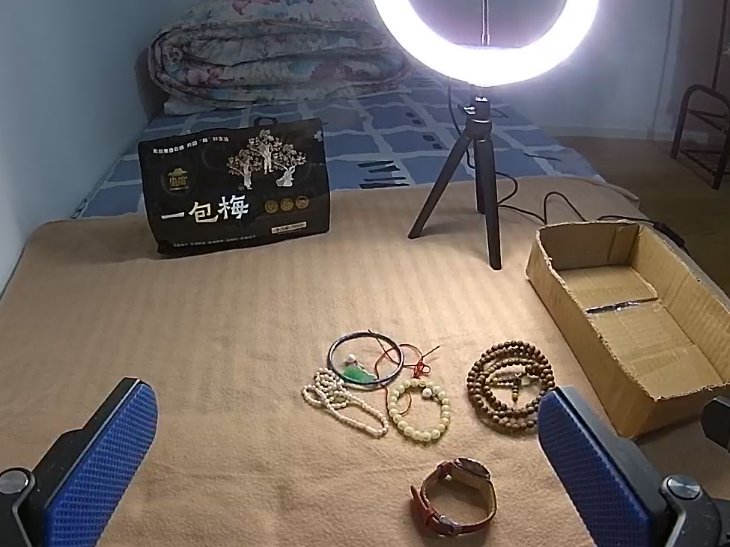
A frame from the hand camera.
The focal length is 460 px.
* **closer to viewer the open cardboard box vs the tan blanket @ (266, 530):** tan blanket
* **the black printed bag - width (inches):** 6.0
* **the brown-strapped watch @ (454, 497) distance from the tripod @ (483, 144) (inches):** 15.3
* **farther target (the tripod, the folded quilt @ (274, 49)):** folded quilt
